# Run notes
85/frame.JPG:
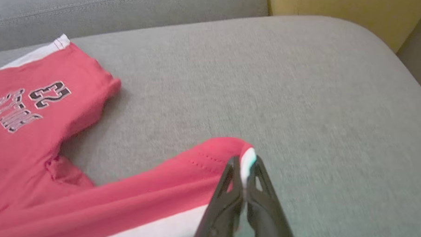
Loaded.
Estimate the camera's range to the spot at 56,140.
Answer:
7.7 inches
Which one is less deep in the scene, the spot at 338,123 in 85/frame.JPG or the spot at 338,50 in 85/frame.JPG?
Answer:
The spot at 338,123 in 85/frame.JPG
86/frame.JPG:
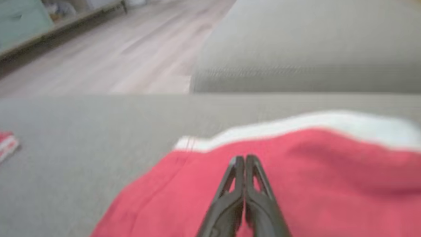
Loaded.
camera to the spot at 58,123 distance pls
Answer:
11.6 inches
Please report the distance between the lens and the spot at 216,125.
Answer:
8.8 inches
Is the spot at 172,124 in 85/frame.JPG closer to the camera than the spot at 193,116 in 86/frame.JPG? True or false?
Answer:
True
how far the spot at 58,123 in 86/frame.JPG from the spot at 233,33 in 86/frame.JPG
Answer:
14.5 inches
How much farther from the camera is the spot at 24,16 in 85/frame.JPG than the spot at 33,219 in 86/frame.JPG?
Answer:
10.6 inches
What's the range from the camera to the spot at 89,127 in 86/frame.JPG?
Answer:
10.7 inches
